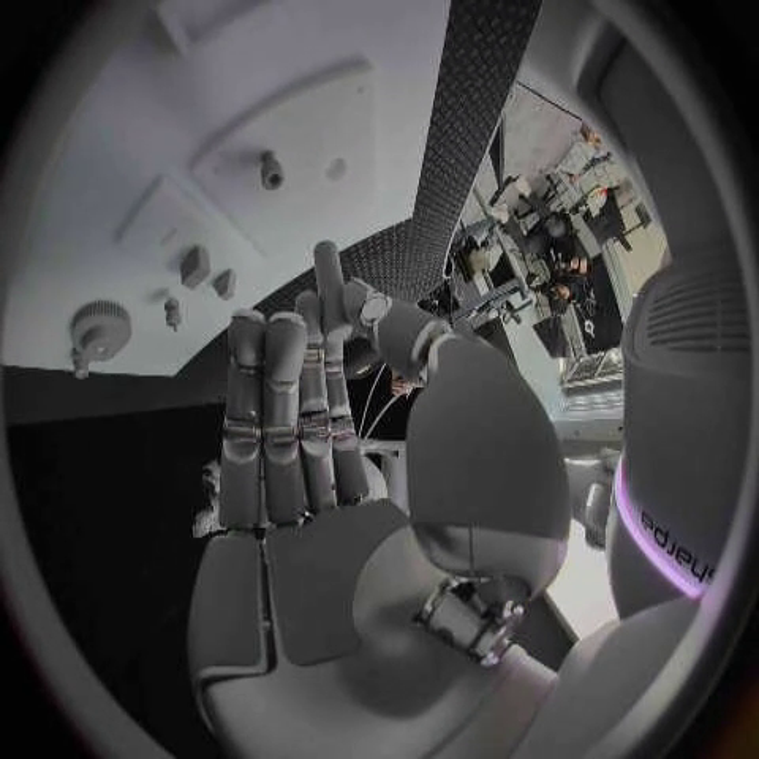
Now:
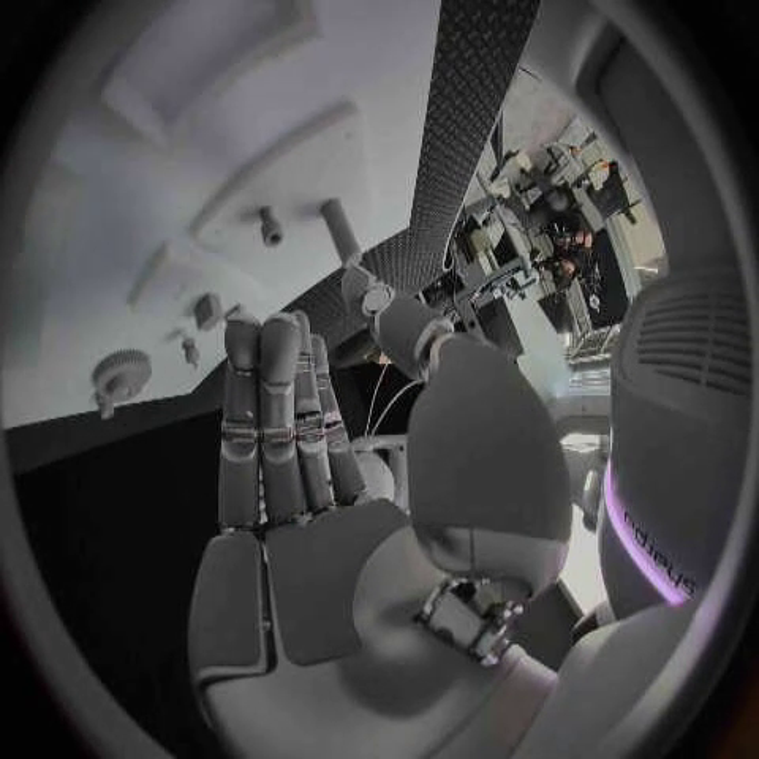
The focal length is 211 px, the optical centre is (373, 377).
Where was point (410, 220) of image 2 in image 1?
[414, 209]
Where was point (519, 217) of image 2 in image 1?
[517, 242]
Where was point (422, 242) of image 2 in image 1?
[424, 240]
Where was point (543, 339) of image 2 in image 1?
[537, 363]
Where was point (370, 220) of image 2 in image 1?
[376, 196]
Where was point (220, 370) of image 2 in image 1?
[211, 354]
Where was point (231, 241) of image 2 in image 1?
[229, 185]
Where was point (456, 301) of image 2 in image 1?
[453, 318]
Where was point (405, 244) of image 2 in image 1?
[407, 238]
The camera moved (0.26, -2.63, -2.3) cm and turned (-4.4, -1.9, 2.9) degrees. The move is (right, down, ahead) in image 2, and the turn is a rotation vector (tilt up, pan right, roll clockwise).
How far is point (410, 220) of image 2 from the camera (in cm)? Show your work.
Match in image 1: (414, 209)
Lens distortion: too large to triangulate
Depth by eye ≈ 22.9 cm
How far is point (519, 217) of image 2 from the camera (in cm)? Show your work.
Match in image 1: (517, 242)
Lens distortion: too large to triangulate
Depth by eye ≈ 162.2 cm
